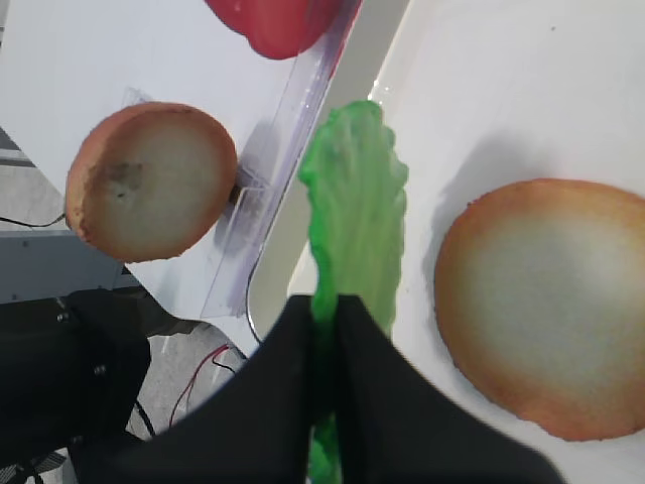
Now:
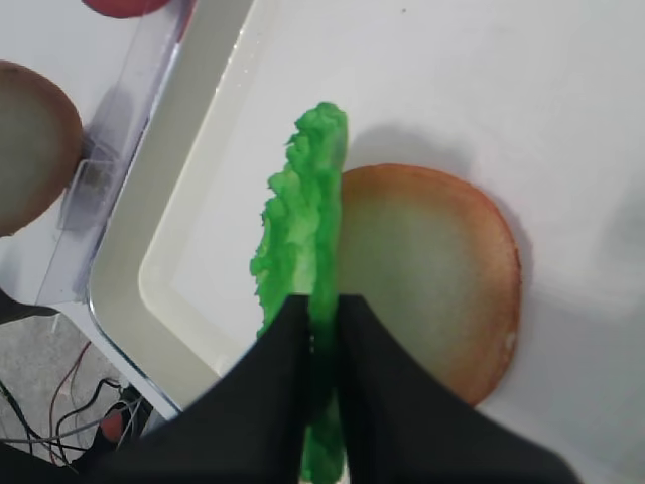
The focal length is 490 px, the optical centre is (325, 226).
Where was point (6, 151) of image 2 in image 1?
[180, 183]
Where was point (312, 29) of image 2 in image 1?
[455, 54]
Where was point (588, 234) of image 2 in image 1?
out of view
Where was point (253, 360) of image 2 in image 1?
on the gripper
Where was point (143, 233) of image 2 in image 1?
[292, 252]
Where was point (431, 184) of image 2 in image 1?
[596, 194]
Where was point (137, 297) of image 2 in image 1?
hidden
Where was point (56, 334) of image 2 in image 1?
[173, 353]
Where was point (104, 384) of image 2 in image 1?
hidden
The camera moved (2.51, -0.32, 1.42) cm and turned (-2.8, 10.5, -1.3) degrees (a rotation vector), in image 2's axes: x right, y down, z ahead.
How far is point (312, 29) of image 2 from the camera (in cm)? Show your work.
In image 1: (455, 54)
Lens distortion: small
Corrected for the turn = (455, 54) rotated by (2.8, -10.5, 1.3) degrees = (368, 35)
Parallax in x = 368 − 312 = 56 px
Pixels from centre = 368 − 325 = 43 px
Depth = (focal length × move right − pixels from centre × move ahead) / parallax = (490 × 2.51 − 43 × 1.42) / 56 = (1229.9 − 61.06) / 56 = 1168.84 / 56 = 20.9 cm
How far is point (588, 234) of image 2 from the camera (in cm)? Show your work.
In image 1: out of view, so can't triangulate
Depth by eye ≈ 17.1 cm
